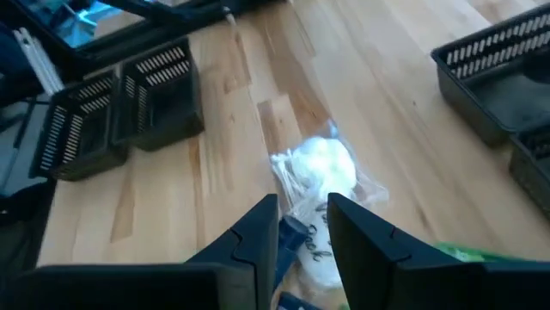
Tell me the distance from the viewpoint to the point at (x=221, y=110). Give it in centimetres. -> Approx. 38.8 cm
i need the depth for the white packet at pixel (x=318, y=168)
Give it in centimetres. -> Approx. 27.9 cm
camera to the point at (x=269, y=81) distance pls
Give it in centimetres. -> Approx. 39.1 cm
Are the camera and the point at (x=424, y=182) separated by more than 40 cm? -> Nope
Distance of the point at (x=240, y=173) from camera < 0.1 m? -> Nope
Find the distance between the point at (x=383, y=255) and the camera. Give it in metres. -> Approx. 0.061 m
